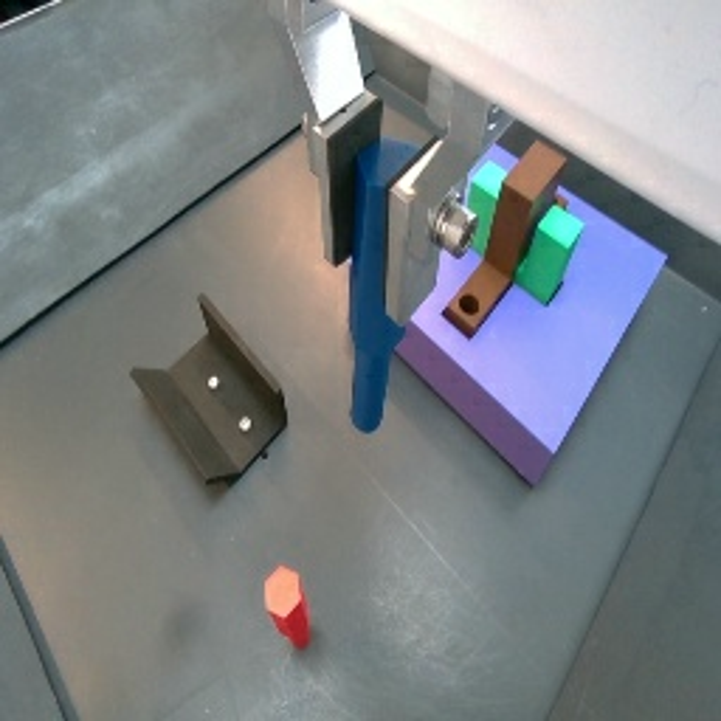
Q: which is nearer, the board @ x=542, y=378 or the surface at x=21, y=108
[A] the surface at x=21, y=108
[B] the board @ x=542, y=378
A: [B]
Q: distance from the board @ x=542, y=378 to the surface at x=21, y=108?
[A] 55.5 centimeters
[B] 94.7 centimeters
A: [A]
Q: what depth is the surface at x=66, y=263 at
[A] 114.5 centimeters
[B] 176.1 centimeters
[C] 74.5 centimeters
[D] 48.4 centimeters
A: [D]
Q: Which one is more in the foreground, the surface at x=418, y=499 or the surface at x=347, y=333?
[A] the surface at x=347, y=333
[B] the surface at x=418, y=499
A: [B]
